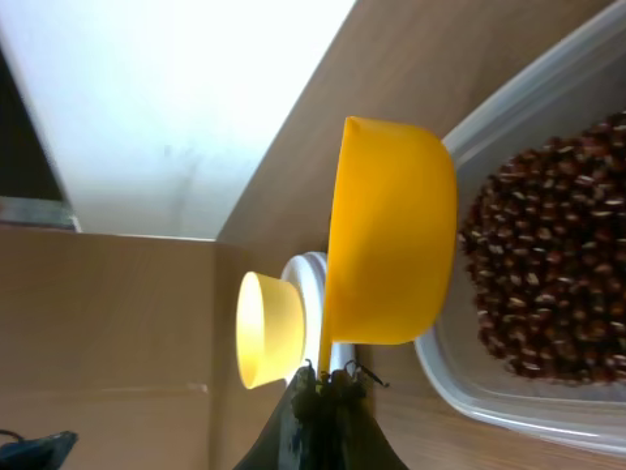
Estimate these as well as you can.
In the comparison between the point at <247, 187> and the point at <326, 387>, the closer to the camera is the point at <326, 387>.
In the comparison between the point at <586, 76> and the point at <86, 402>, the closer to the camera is the point at <586, 76>.
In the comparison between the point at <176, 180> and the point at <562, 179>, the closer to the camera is the point at <562, 179>.
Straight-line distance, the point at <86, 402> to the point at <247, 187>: 666 millimetres.
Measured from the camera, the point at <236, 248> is 959 millimetres away.
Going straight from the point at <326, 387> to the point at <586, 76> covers 128 millimetres.
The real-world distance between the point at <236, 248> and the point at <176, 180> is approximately 195 millimetres.
